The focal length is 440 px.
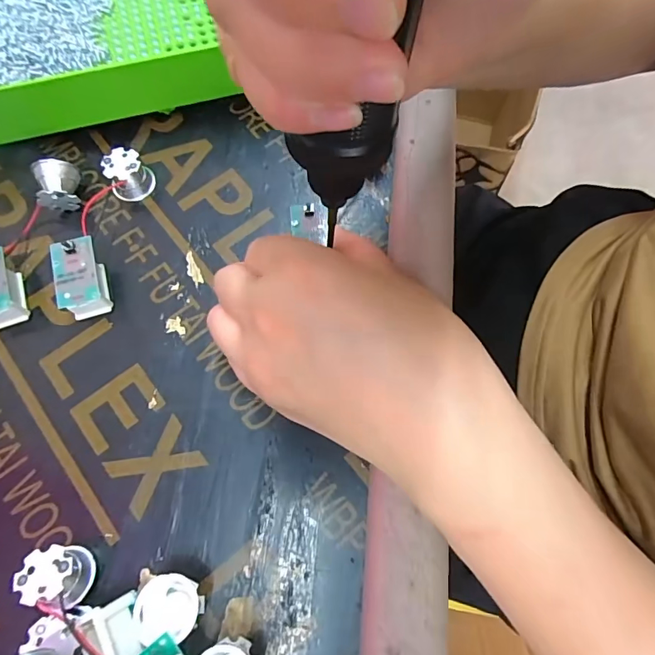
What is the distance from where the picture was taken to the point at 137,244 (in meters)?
0.226

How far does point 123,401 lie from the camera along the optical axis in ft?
0.658

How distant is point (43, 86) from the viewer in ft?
0.689

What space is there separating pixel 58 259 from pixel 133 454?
9.7cm

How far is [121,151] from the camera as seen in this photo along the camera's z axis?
0.225 m

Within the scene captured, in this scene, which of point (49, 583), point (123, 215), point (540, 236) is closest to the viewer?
point (49, 583)

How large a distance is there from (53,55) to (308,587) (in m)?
0.295

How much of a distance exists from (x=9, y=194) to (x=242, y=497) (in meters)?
0.203

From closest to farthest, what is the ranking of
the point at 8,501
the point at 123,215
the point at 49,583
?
the point at 49,583 → the point at 8,501 → the point at 123,215

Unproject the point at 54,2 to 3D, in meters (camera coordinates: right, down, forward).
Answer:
(-0.156, -0.186, 0.250)

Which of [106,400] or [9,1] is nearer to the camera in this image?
[106,400]

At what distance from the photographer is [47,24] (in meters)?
0.243

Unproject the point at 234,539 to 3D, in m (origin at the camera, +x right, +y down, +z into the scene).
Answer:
(-0.039, 0.088, 0.182)

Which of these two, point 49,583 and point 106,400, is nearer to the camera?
point 49,583

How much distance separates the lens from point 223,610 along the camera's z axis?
6.87 inches

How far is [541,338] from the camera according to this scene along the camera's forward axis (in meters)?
0.268

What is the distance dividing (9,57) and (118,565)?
25.7 centimetres

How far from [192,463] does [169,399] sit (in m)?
0.032

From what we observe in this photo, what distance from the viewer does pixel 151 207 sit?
23.4 cm

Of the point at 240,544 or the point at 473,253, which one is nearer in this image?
the point at 240,544

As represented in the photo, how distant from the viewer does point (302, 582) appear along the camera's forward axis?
6.99 inches

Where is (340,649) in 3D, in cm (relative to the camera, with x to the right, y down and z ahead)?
(0.5, 12.5, 17.0)
